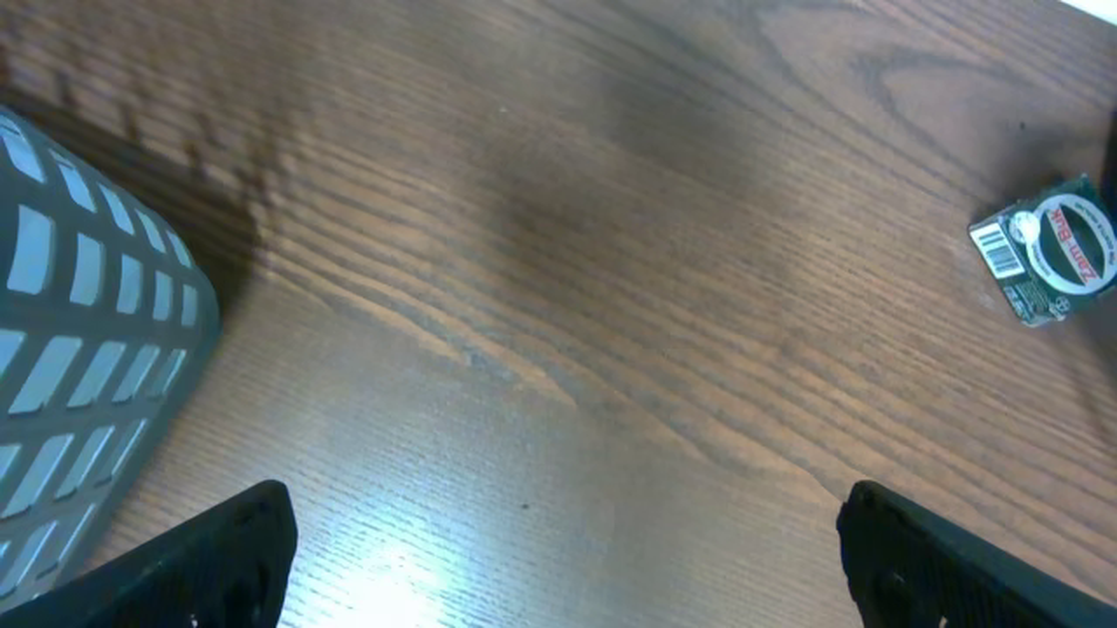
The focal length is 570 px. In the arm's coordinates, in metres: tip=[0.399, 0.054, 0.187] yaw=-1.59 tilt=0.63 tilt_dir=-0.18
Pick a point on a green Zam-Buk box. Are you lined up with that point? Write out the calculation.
Green Zam-Buk box: pixel (1044, 243)
Spot straight below the gripper: (513, 444)
Gap right in the picture ≈ 0.286 m
Gap up in the picture ≈ 0.110 m
Picture right, in the arm's axes = (cos(yaw), sin(yaw)) = (cos(-1.59), sin(-1.59)) = (-0.019, -1.000)
Picture up, in the arm's axes = (-sin(yaw), cos(yaw)) = (1.000, -0.019)
Move = gap right × picture right + gap up × picture up = 0.286 × (-0.019, -1.000) + 0.110 × (1.000, -0.019) = (0.105, -0.288) m
Goal = tip + move = (0.399, 0.054) + (0.105, -0.288) = (0.504, -0.234) m
Length of the move = √(0.105² + (-0.288)²) = 0.307 m
Lined up (within 0.02 m)? 0.307 ≥ 0.02, so no
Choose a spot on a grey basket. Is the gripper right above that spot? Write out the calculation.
Grey basket: pixel (110, 325)
Spot straight below the gripper: (513, 444)
Gap right in the picture ≈ -0.137 m
Gap up in the picture ≈ 0.043 m
Picture right, in the arm's axes = (cos(yaw), sin(yaw)) = (cos(-1.59), sin(-1.59)) = (-0.019, -1.000)
Picture up, in the arm's axes = (-sin(yaw), cos(yaw)) = (1.000, -0.019)
Move = gap right × picture right + gap up × picture up = -0.137 × (-0.019, -1.000) + 0.043 × (1.000, -0.019) = (0.046, 0.136) m
Goal = tip + move = (0.399, 0.054) + (0.046, 0.136) = (0.445, 0.190) m
Length of the move = √(0.046² + 0.136²) = 0.144 m
Lined up (within 0.02 m)? 0.144 ≥ 0.02, so no
